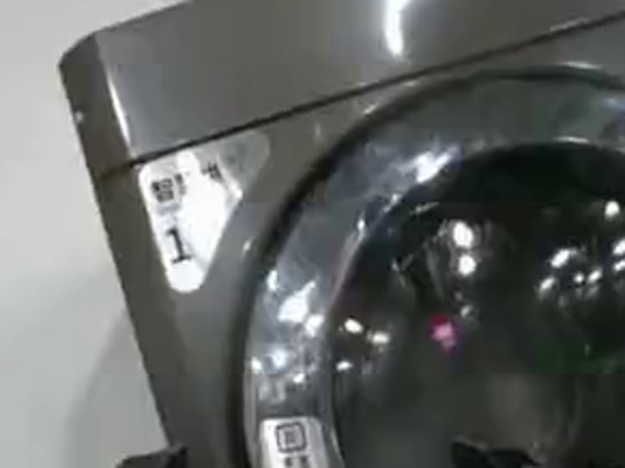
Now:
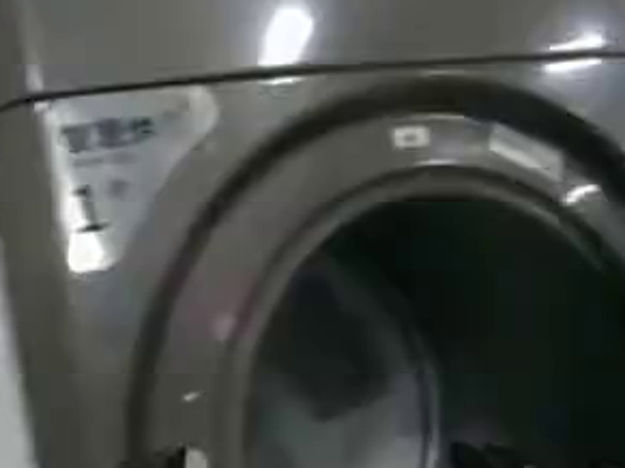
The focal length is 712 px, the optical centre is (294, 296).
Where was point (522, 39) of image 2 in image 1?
[561, 12]
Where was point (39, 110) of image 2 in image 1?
[135, 172]
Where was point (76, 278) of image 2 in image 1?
[175, 299]
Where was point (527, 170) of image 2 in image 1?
[569, 142]
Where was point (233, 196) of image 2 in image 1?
[291, 215]
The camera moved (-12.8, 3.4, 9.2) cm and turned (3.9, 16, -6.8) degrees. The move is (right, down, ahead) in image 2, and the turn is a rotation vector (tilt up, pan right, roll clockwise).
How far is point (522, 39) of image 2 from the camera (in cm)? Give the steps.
In image 1: (561, 12)
Lens distortion: small
With the camera's turn undone = (561, 12) rotated by (-3.9, -16, 6.8) degrees = (373, 102)
Disparity in x = 373 − 522 = -149 px
Pixels from centre = 373 − 294 = 79 px
Depth = (focal length × move right − pixels from centre × move ahead) / disparity = (712 × (-12.8) − 79 × 9.2) / (-149) = (-9113.6 − 726.8) / (-149) = -9840.4 / (-149) = 66.0 cm
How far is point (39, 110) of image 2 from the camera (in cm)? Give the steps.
In image 1: (135, 172)
Lens distortion: small
With the camera's turn undone = (135, 172) rotated by (-3.9, -16, 6.8) degrees = (-75, 179)
Disparity in x = -75 − 39 = -114 px
Pixels from centre = -75 − 294 = -369 px
Depth = (focal length × move right − pixels from centre × move ahead) / disparity = (712 × (-12.8) − (-369) × 9.2) / (-114) = (-9113.6 − (-3394.8)) / (-114) = -5718.8 / (-114) = 50.2 cm
